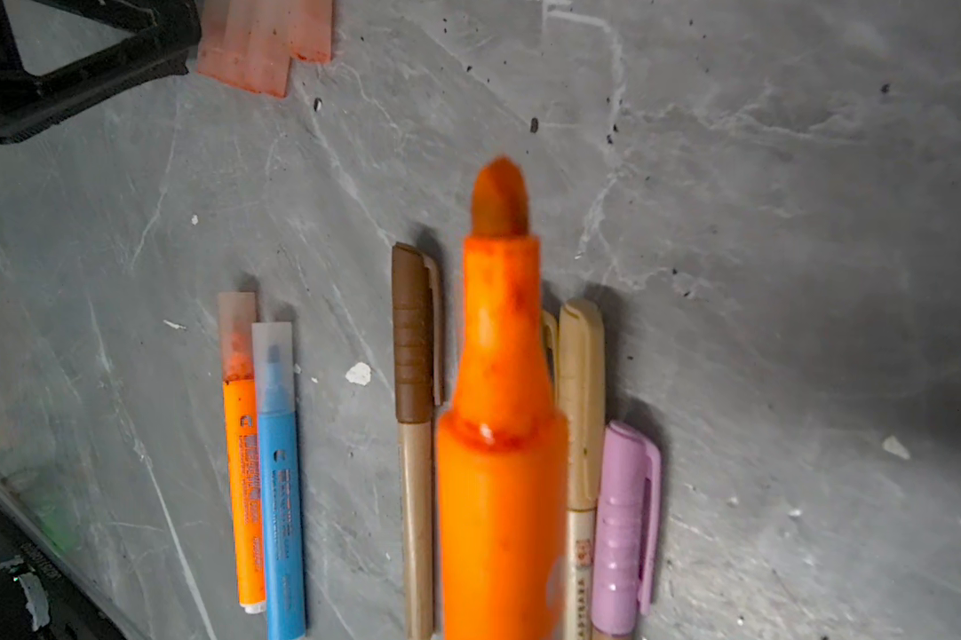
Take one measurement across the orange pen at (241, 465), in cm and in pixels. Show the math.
Actual size ~ 13.0 cm
Edges: (236, 292), (247, 611)
Size in the image = sqrt((247 - 236)**2 + (611 - 292)**2) = 319 px
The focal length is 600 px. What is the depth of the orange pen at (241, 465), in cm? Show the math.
Distance from the camera = focal length * actual size / size in the image = 600 * 13.0 / 319 = 24.5 cm
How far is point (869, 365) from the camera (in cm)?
14.6
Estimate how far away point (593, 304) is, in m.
0.177
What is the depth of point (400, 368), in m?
0.208
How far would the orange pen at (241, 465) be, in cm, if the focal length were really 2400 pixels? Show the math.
Distance from the camera = focal length * actual size / size in the image = 2400 * 13.0 / 319 = 97.8 cm
